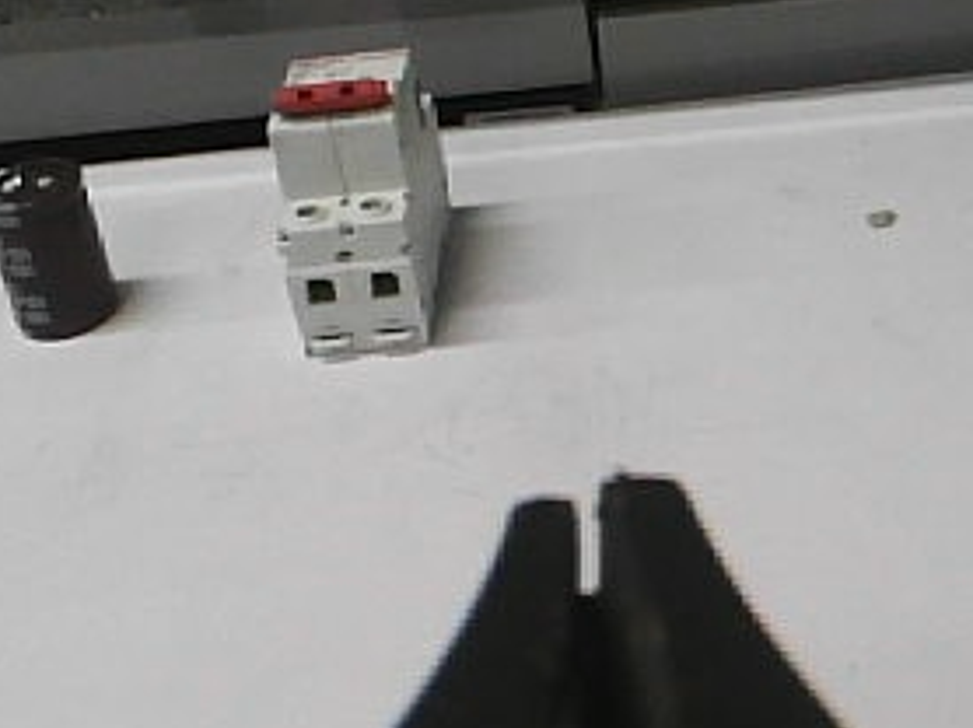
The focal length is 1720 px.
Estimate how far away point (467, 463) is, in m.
0.428
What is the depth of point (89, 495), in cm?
43.7
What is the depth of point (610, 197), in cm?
53.9
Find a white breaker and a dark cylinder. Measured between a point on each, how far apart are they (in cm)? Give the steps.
White breaker: pixel (355, 120), depth ≈ 46.1 cm
Dark cylinder: pixel (36, 208), depth ≈ 48.7 cm
Gap in the image plane ≈ 9.6 cm
Depth gap = 48.7 - 46.1 = 2.6 cm
Straight-line distance = √(gap in the image plane² + depth gap²) = √(9.6² + 2.6²) = 9.9 cm
